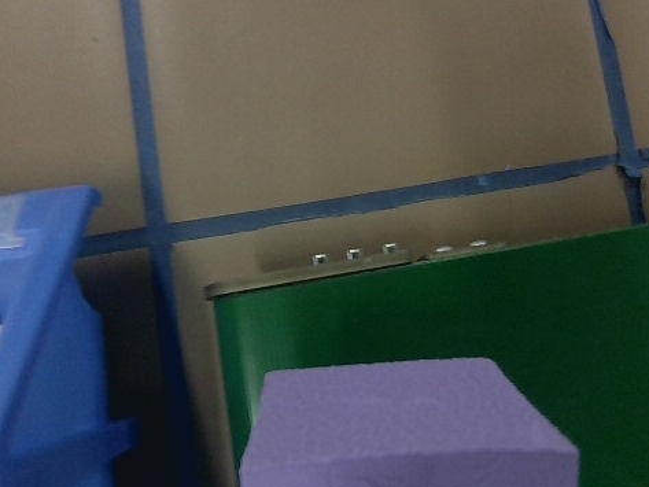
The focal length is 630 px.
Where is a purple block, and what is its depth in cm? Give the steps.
Pixel: (409, 480)
Opposite edges: (240, 481), (576, 481)
Span in the image = 576 - 240 = 336 px
Actual span ~ 6.1 cm
Depth = focal length * actual span / span in the image = 630 * 6.1 / 336 = 11.4 cm
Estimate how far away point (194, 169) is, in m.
0.289
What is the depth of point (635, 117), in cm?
30.7
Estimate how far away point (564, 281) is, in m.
0.232
